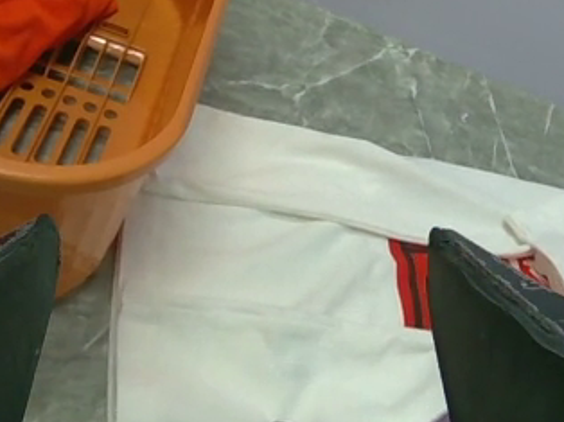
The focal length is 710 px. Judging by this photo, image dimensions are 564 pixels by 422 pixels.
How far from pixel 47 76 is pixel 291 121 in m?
0.213

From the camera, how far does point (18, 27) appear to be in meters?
0.477

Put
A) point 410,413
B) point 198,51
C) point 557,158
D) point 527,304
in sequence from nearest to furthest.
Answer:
point 527,304, point 198,51, point 410,413, point 557,158

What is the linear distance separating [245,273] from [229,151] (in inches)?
4.31

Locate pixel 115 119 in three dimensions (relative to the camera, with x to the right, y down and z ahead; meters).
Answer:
(-0.125, -0.069, 0.522)

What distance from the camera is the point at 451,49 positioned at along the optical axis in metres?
0.776

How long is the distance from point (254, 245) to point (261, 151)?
90mm

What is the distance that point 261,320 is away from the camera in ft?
1.594

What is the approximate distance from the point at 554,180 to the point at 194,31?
1.410 ft

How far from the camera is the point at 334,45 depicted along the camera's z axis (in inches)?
28.10

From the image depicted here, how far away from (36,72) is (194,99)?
227 mm

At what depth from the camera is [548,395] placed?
87mm

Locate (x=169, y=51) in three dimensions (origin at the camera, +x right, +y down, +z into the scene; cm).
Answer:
(-9.5, -13.5, 58.4)

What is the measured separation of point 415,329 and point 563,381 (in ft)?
1.515

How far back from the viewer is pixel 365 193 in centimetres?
59.0

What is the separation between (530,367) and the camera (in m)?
0.093

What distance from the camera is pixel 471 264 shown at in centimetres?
12.1

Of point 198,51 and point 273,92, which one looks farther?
point 273,92

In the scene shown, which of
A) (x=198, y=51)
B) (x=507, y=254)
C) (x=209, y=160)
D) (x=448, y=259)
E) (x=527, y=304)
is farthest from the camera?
(x=507, y=254)

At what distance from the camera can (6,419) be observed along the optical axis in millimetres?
123

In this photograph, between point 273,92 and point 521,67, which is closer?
point 273,92

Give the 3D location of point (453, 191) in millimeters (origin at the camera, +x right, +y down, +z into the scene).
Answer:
(152, -18, 629)

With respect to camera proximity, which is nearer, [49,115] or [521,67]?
[49,115]
